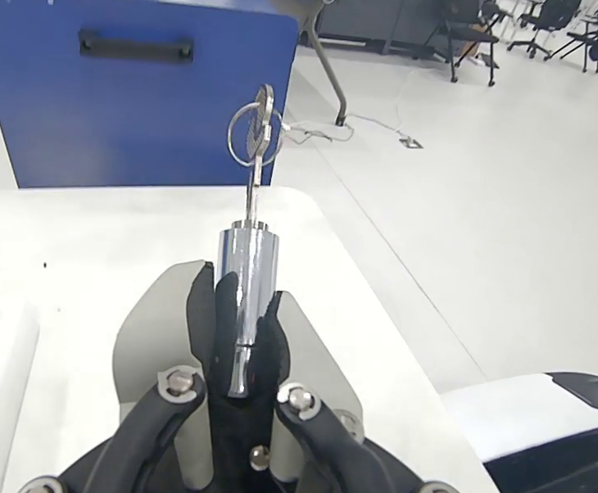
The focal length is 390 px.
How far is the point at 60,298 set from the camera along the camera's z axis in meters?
0.360

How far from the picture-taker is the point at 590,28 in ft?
18.734

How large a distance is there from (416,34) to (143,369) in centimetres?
486.5

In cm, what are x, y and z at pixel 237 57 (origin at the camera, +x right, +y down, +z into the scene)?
(-8.1, -24.8, 54.1)

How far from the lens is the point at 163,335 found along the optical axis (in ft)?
0.311

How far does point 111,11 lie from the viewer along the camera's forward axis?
476 mm

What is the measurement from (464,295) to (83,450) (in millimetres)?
1577

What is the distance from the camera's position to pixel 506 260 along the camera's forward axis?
1.864 m

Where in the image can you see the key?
[255,143]

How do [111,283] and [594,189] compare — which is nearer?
[111,283]

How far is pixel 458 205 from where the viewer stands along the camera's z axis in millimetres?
2169

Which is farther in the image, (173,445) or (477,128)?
(477,128)

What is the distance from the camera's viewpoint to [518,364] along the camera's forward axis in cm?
138.2

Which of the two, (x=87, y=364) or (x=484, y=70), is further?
(x=484, y=70)

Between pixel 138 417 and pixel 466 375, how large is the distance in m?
1.395

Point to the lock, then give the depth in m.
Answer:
(248, 262), 0.122 m

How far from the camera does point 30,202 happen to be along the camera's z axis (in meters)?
0.472

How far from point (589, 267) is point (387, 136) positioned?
53.13 inches

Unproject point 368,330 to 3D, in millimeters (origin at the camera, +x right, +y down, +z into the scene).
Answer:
(72, 88, 416)
